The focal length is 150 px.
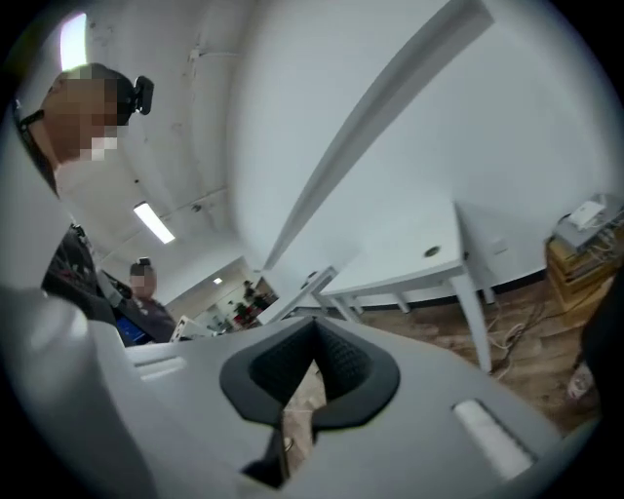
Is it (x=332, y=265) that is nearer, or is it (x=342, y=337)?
(x=342, y=337)

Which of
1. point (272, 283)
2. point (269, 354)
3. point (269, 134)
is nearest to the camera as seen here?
point (269, 354)

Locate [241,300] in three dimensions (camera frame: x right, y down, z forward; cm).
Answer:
(-262.7, 197.4, 467.6)

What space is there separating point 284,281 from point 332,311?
1.478 m

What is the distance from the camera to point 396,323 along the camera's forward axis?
3.756 ft

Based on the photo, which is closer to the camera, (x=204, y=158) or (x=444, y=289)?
(x=444, y=289)

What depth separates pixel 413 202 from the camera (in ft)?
2.516

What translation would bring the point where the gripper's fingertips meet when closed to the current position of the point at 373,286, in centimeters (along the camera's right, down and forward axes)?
(24.5, 11.3, 45.2)

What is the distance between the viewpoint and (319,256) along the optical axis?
181.0cm

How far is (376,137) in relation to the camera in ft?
2.340

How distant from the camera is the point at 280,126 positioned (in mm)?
976

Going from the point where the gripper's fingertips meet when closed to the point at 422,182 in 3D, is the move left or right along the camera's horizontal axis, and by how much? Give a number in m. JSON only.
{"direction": "right", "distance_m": 0.608}

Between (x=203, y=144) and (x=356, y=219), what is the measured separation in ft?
7.618

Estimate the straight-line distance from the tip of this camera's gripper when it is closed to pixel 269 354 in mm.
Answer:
45

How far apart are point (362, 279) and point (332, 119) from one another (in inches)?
35.68

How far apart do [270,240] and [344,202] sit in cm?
146.7

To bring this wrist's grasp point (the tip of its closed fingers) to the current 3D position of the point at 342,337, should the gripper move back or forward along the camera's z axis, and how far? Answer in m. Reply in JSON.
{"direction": "back", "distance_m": 0.030}

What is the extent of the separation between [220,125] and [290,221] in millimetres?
1708

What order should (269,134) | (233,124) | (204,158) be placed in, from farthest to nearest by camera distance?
(204,158) → (233,124) → (269,134)

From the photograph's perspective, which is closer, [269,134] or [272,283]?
[269,134]

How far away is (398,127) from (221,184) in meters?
3.003

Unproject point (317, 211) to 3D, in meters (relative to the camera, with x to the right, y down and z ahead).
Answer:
(0.020, -0.329, 1.422)

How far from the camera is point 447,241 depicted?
37.3cm

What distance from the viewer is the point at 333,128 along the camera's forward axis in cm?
72.6

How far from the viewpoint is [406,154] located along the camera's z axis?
0.657 metres

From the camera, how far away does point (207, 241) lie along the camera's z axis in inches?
134.65

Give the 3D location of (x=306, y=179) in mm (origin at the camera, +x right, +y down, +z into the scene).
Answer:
(-69, -520, 1102)
